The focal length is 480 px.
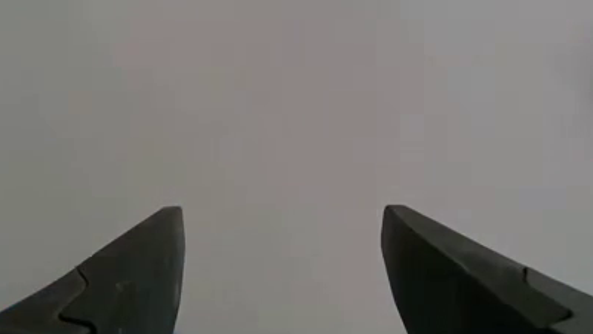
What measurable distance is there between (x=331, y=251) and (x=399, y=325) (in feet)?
0.125

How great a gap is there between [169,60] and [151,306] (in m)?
0.192

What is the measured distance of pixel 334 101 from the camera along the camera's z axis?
9.72 inches

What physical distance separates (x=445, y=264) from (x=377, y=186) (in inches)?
5.57

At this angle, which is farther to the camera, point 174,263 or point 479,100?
point 479,100

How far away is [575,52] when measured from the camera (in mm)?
285

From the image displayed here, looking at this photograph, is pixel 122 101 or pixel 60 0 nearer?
pixel 122 101

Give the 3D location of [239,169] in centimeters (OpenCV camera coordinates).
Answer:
(-2.6, 0.1, 22.0)

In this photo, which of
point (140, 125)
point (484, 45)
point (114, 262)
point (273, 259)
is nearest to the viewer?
point (114, 262)

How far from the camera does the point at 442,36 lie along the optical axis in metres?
0.280

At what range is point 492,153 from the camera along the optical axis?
24.2cm

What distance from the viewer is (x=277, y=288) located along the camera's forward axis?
0.195 metres

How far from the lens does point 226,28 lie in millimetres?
264

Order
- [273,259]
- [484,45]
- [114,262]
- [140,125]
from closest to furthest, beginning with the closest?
1. [114,262]
2. [273,259]
3. [140,125]
4. [484,45]

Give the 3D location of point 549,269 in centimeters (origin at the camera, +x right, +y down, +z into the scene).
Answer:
(10.4, 4.2, 21.5)

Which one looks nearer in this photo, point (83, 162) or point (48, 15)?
point (83, 162)

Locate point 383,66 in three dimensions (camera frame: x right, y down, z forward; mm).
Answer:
(46, -54, 263)

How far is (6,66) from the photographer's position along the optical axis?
0.233 metres

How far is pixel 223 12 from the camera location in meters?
0.271

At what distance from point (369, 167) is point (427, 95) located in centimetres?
5.6

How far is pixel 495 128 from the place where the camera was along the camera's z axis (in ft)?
0.822

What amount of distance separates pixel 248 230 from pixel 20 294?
0.307ft

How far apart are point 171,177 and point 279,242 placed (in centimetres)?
5.6
